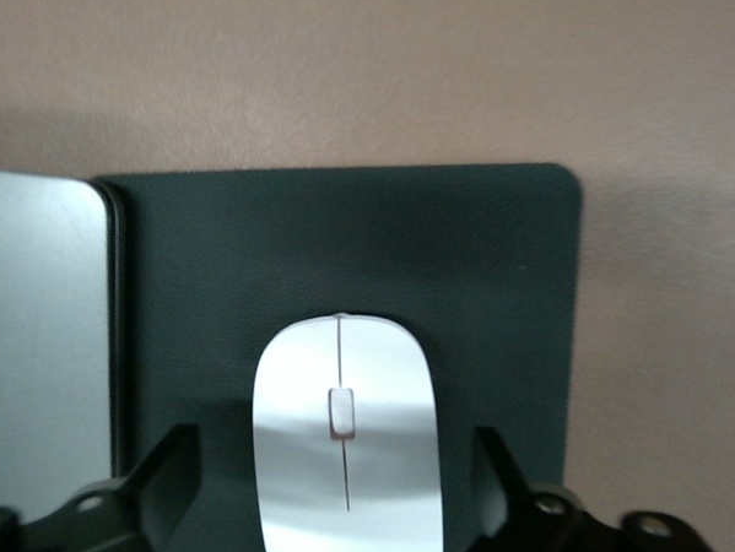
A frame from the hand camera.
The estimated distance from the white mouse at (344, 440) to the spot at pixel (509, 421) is 5.8 cm.
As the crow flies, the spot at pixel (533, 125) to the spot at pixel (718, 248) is 7.2 cm.
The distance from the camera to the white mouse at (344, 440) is 14.9 cm.
